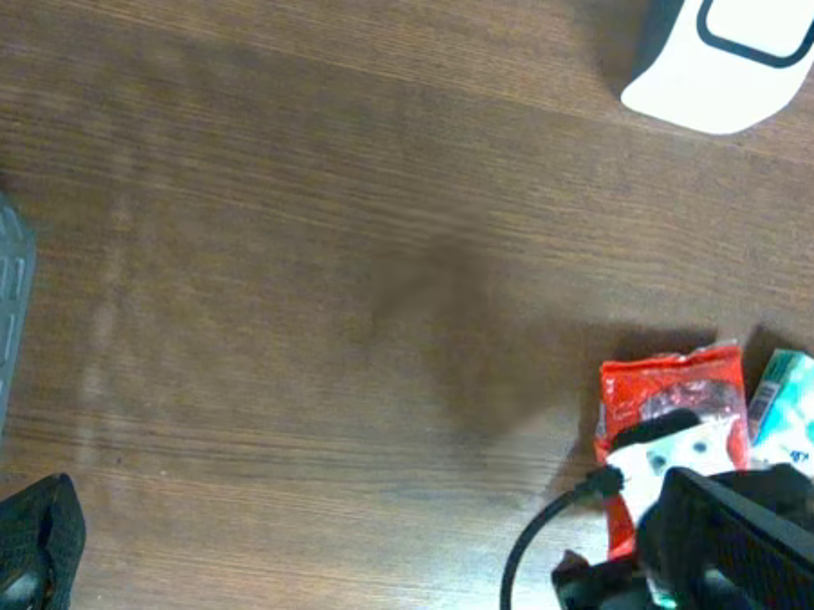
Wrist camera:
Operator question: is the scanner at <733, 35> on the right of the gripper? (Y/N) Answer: Y
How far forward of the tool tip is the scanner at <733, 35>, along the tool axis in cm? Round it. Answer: 30 centimetres
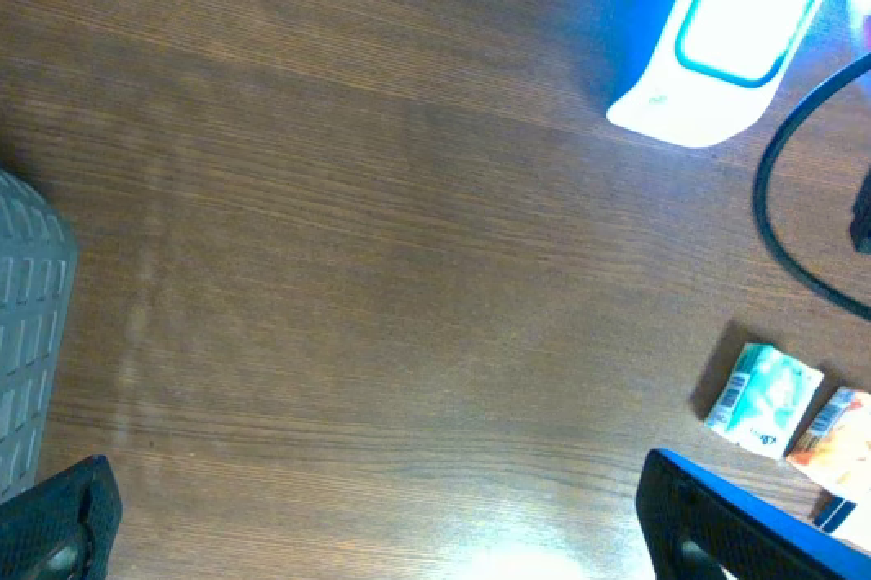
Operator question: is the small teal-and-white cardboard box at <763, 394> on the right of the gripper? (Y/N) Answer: Y
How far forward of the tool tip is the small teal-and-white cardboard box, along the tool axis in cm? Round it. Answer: 25 centimetres
